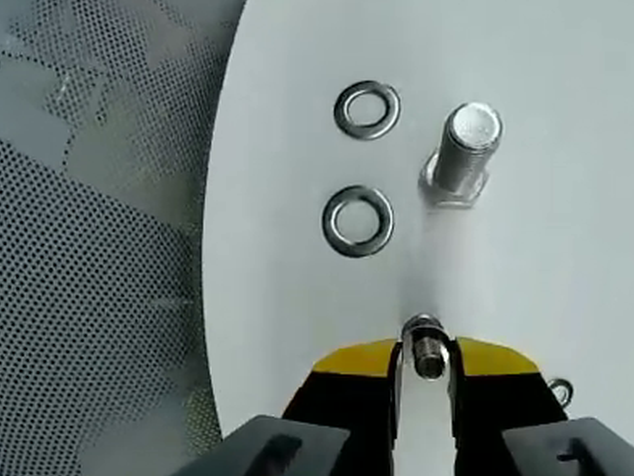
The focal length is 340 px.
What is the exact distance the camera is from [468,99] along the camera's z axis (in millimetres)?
160

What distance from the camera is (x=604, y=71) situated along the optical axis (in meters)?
0.138

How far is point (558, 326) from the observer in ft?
0.442

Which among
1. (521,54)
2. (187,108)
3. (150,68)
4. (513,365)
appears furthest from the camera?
(187,108)

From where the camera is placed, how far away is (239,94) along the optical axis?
0.199 meters

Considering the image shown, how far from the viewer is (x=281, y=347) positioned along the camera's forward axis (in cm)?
17.1

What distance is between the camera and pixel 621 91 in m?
0.133

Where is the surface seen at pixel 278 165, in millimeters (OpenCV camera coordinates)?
(-22, -39, 184)

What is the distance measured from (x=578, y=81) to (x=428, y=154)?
0.109 m

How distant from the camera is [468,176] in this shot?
0.394 ft

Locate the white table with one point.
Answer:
(600, 97)

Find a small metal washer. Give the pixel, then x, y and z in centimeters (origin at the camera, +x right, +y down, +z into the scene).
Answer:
[428, 350], at (3.7, 4.1, 11.2)

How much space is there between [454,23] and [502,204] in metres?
0.120

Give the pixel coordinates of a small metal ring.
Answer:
(560,391)

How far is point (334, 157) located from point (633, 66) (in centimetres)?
21.2

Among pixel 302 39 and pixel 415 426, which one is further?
pixel 302 39

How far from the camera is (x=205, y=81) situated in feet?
0.741

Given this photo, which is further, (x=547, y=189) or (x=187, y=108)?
(x=187, y=108)

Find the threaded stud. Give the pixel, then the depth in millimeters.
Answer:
(462, 154), 101 millimeters

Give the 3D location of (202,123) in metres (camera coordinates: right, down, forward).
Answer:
(-0.087, -0.077, 0.229)

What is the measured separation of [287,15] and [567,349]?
26.8 cm
